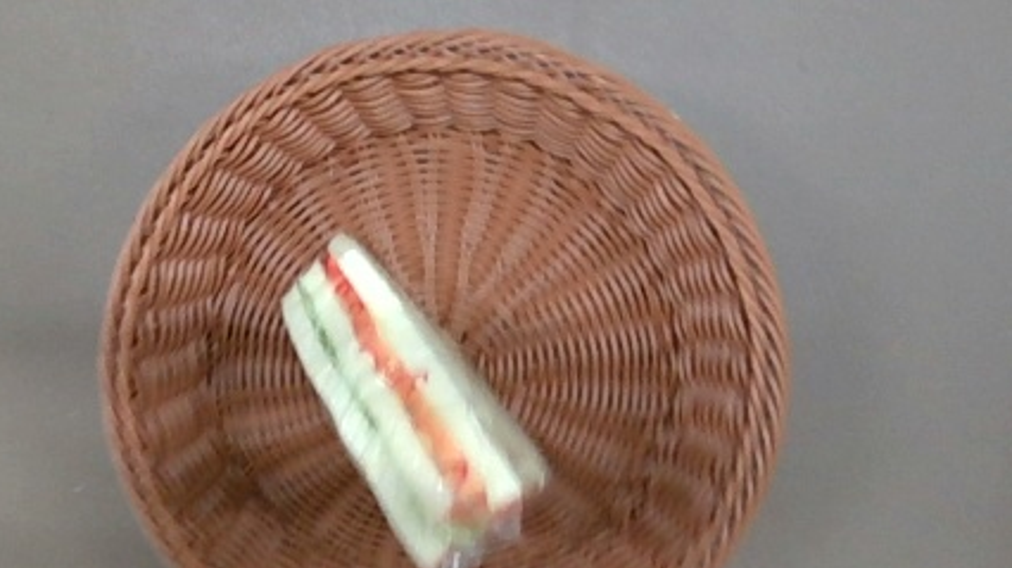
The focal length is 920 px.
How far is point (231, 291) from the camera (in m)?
0.438
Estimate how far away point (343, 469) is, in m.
0.441
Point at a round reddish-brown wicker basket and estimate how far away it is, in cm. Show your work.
Pixel: (535, 200)
Edge pixels: (103, 364), (785, 364)
Apparent size = 785 - 103 = 682 px
Real size ~ 29.1 cm
Distance = focal length * real size / apparent size = 920 * 29.1 / 682 = 39.3 cm
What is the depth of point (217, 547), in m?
0.426
